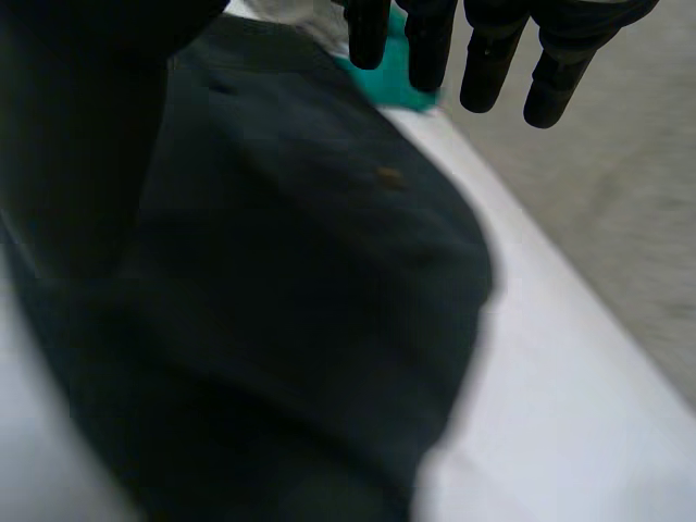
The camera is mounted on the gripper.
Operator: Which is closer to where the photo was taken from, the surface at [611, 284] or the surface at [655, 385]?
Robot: the surface at [655, 385]
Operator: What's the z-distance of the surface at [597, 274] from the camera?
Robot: 61.3 cm
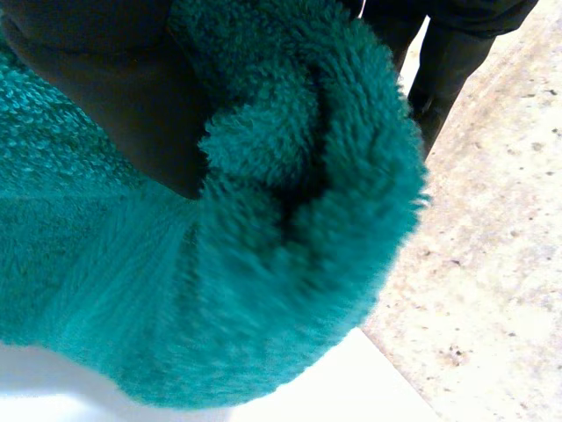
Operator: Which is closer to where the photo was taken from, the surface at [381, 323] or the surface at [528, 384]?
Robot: the surface at [528, 384]
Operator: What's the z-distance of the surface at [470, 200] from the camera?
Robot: 48.6 cm
